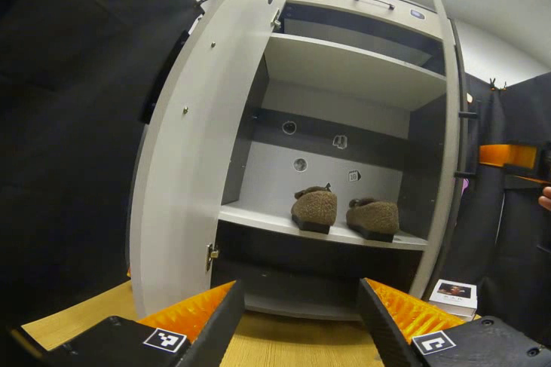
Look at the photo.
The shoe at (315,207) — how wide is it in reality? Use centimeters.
Best guess: 7.8 cm.
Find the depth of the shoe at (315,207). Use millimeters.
Roughly 405 mm.
